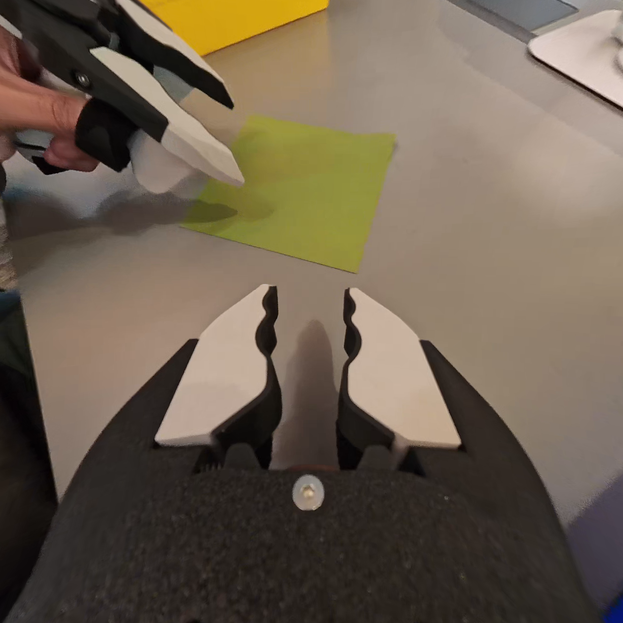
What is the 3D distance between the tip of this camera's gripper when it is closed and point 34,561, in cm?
27.3

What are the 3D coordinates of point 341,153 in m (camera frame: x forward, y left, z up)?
(0.250, -0.028, 0.151)

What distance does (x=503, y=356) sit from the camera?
17.2 cm

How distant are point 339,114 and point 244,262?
0.650 feet

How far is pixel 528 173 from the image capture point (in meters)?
0.233

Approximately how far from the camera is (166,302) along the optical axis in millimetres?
193

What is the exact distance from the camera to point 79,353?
0.180 meters

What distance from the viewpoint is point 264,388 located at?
0.073 m

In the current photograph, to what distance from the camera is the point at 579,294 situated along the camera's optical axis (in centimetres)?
18.7

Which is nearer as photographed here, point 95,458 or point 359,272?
point 95,458

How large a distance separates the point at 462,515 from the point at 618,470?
0.182 meters

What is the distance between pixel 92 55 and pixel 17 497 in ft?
0.927

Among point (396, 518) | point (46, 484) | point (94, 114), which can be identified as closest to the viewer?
point (396, 518)

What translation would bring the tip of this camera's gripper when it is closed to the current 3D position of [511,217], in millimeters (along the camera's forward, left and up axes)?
(72, -165, 67)

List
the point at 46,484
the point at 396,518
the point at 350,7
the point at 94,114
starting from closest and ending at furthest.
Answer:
1. the point at 396,518
2. the point at 94,114
3. the point at 46,484
4. the point at 350,7

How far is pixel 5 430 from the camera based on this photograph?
0.204 meters

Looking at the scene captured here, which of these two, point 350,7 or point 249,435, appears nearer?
point 249,435

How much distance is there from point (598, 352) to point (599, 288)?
0.168ft

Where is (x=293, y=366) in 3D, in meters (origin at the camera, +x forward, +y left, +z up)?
(0.173, 0.012, -0.036)

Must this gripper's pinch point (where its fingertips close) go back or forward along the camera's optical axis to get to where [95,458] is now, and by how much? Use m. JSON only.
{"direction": "back", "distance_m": 0.085}

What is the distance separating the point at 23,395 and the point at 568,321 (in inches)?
17.76

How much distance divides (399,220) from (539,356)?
0.452ft

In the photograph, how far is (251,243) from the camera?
0.696ft

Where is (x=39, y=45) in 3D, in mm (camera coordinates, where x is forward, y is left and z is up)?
(118, 123, 120)

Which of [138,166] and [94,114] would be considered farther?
[138,166]

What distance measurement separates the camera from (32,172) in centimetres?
24.9

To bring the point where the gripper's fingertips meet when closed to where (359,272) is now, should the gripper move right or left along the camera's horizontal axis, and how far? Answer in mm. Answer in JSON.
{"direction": "right", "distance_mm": 37}
